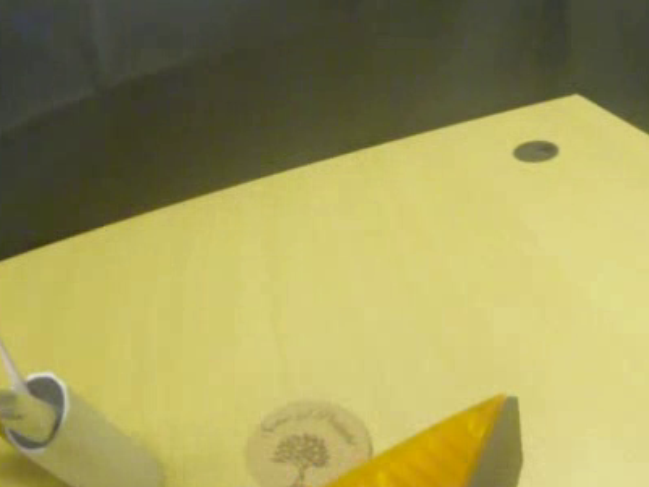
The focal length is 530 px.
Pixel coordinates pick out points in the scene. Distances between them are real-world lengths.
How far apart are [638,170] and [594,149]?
73mm

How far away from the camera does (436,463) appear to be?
0.364 ft

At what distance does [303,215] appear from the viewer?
611 millimetres

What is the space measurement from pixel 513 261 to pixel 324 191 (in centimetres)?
28.1

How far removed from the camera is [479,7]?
58.1 centimetres

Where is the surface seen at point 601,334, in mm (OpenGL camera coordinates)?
(191, -79, -330)

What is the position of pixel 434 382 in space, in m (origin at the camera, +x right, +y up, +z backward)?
(0.071, -0.113, -0.360)

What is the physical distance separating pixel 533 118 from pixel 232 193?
428 millimetres

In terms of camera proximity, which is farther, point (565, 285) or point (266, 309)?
point (266, 309)

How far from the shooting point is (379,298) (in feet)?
1.492

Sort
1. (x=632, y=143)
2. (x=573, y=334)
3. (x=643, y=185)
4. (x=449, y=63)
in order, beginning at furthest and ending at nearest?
(x=449, y=63)
(x=632, y=143)
(x=643, y=185)
(x=573, y=334)

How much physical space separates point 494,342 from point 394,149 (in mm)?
373

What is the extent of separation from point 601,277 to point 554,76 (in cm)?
41.2

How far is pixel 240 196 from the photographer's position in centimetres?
70.7

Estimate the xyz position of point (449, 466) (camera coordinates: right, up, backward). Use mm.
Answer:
(22, -58, -108)

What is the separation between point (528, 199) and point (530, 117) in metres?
0.212

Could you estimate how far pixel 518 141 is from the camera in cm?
58.2

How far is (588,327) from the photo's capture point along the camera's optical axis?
0.341 meters

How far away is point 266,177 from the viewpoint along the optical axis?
0.729 m

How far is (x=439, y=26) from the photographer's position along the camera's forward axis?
1.972 ft

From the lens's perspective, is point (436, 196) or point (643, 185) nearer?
point (643, 185)

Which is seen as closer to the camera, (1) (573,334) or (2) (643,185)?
(1) (573,334)

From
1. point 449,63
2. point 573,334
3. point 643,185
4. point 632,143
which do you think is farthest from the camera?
point 449,63
